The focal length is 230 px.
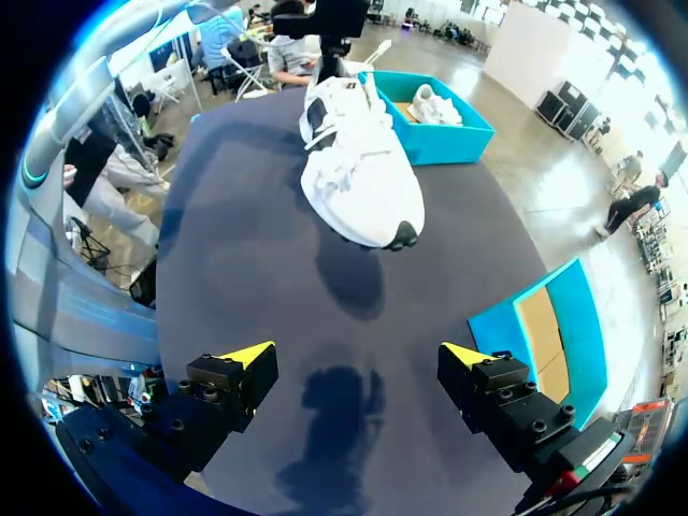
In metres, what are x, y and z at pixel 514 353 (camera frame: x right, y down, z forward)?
(0.254, 0.146, 0.286)

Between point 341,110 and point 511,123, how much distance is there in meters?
3.889

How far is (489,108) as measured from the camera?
98.97 inches

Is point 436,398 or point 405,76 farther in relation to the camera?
point 405,76

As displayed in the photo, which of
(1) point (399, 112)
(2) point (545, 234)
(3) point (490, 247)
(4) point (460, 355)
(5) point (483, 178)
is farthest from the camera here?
(2) point (545, 234)

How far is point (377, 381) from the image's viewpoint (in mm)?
356

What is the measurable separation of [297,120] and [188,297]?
0.597 meters

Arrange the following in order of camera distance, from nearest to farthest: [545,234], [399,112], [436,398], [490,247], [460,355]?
[460,355] → [436,398] → [399,112] → [490,247] → [545,234]

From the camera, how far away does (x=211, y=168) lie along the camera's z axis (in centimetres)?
50.3

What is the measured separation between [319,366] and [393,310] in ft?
0.550

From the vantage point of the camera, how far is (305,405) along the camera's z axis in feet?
1.074

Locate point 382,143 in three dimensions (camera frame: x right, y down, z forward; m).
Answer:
(0.022, -0.114, 0.191)

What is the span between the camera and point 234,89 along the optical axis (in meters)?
2.042

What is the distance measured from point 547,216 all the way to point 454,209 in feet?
6.977

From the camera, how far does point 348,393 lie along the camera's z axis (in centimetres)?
34.3

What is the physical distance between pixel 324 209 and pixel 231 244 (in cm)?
31.9

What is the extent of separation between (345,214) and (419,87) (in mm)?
710

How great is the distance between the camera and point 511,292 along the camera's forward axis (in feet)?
1.461

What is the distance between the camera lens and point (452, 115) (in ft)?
1.744

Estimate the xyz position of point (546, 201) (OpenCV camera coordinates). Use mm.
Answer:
(2084, -698, 1802)

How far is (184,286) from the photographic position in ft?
1.236

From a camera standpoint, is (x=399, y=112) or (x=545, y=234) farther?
(x=545, y=234)

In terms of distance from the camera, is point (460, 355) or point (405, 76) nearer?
point (460, 355)
